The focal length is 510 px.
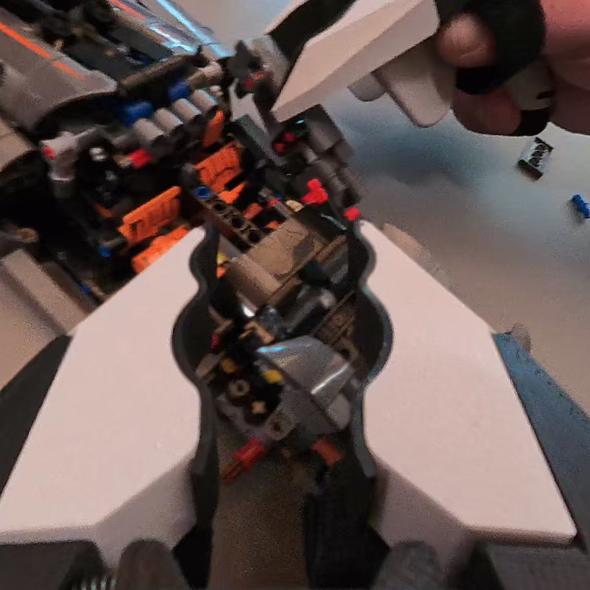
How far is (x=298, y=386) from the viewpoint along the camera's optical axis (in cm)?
14.0

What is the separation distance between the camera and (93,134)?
0.480 ft

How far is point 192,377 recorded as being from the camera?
0.309ft

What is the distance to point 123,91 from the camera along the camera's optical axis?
0.149 meters

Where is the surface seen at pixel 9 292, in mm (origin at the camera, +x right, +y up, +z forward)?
(-98, 1, 173)

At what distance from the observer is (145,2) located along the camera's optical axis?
0.213m

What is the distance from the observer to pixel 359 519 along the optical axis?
0.502 feet

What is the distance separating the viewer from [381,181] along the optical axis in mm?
259

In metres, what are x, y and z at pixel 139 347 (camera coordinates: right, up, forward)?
(-0.028, -0.009, 0.090)

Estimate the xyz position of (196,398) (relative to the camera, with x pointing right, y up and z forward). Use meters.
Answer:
(-0.015, -0.016, 0.080)

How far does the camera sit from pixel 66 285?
16.7cm

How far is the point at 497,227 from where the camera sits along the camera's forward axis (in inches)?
10.67
